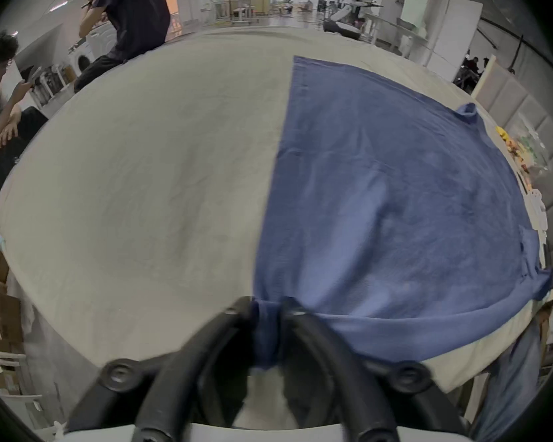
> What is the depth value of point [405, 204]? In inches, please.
I'd estimate 6.1 in.
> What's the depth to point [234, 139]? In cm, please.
I'd estimate 17.2 cm.
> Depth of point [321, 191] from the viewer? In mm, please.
Around 154 mm.
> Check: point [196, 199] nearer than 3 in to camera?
Nope
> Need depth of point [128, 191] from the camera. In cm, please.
Estimated at 14.0 cm.
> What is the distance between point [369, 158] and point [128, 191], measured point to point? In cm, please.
Roughly 23.8 cm in a straight line.
